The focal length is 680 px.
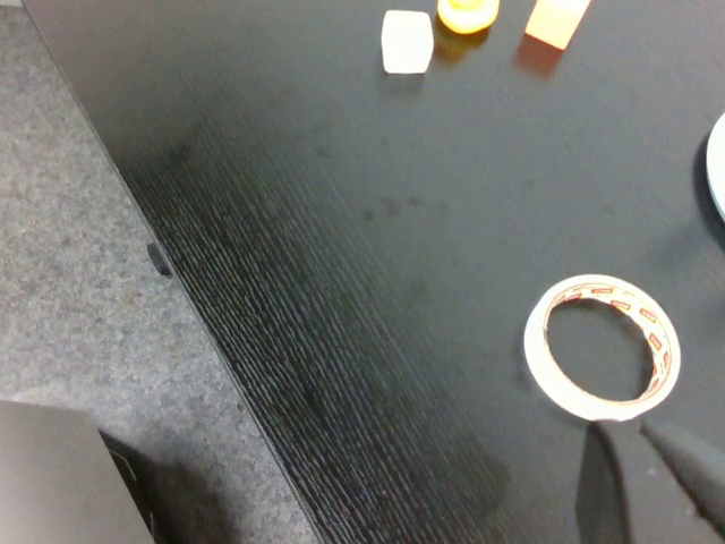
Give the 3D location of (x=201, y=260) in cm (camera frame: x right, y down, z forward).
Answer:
(-9.7, -1.3, 43.6)

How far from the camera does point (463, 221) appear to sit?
0.47 m

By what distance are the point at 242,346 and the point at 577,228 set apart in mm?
245

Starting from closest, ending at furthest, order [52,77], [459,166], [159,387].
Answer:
[459,166]
[159,387]
[52,77]

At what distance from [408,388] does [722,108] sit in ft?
1.17

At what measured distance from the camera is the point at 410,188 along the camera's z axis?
478mm

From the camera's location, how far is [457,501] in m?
0.39

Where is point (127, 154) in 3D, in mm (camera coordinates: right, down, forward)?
(-152, -85, 464)

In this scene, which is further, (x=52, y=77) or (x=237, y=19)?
(x=52, y=77)

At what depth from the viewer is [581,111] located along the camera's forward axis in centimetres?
52.9

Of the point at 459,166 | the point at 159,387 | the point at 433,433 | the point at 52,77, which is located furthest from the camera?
the point at 52,77

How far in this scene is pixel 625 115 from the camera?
53.3 cm

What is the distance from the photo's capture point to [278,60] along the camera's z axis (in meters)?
0.52

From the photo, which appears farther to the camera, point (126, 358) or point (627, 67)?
point (126, 358)

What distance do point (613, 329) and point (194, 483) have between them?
2.879 feet

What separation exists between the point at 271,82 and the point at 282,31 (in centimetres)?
5.1

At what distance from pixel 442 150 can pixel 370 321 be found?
0.15 metres

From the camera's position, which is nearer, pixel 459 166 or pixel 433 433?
pixel 433 433

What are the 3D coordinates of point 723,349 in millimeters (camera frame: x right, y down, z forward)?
(243, 46, 453)

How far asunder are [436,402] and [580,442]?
8.9 centimetres

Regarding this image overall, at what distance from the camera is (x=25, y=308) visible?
124.6 centimetres

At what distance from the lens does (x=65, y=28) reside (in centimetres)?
50.7

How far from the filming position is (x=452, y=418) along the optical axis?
409mm
